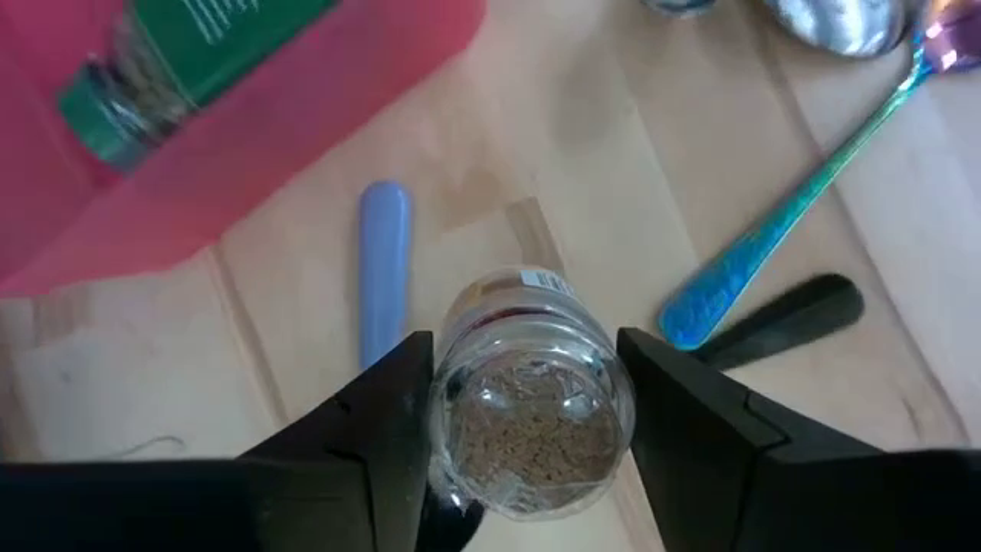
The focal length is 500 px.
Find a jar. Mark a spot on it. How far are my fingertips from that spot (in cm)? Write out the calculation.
Where the fingertips would meet: pixel (537, 358), depth ≈ 10.9 cm
Jar: pixel (532, 390), depth ≈ 8.3 cm
Forward = object depth - fingertip depth = 8.3 - 10.9 = -2.6 cm
Right of the fingertips ≈ -0.3 cm
Down from the fingertips ≈ 0.1 cm
Distance = sqrt(forward^2 + right^2 + down^2) = sqrt((-2.6)^2 + (-0.3)^2 + 0.1^2) = 2.6 cm
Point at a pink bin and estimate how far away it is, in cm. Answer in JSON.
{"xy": [97, 223], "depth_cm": 13.0}
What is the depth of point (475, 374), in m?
0.08
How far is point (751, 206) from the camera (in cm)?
16.7
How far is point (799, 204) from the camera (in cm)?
16.3
